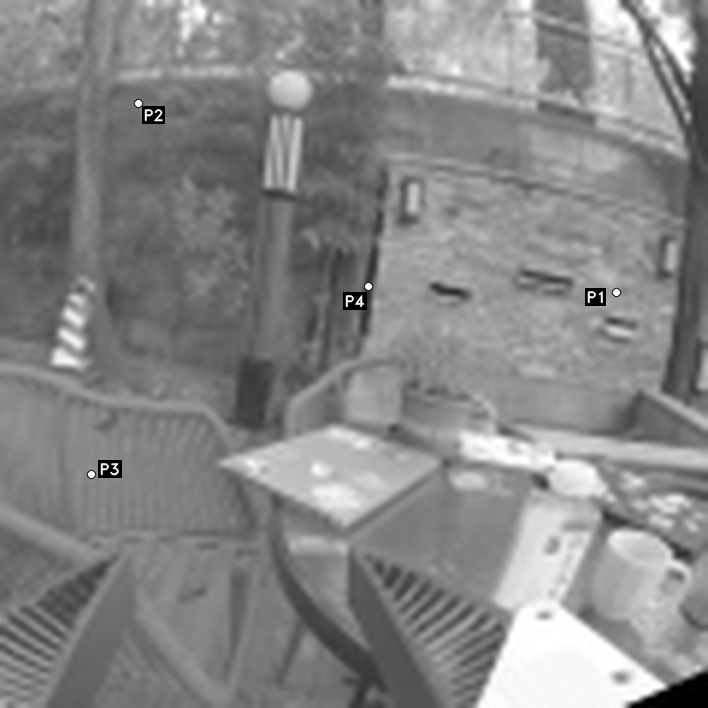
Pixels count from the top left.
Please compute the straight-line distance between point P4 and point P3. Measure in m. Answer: 2.92 metres
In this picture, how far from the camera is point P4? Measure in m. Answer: 3.71 metres
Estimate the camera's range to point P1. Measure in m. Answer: 3.65 metres
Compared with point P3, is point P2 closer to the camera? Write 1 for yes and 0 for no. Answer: 0
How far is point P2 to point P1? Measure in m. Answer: 3.76 metres
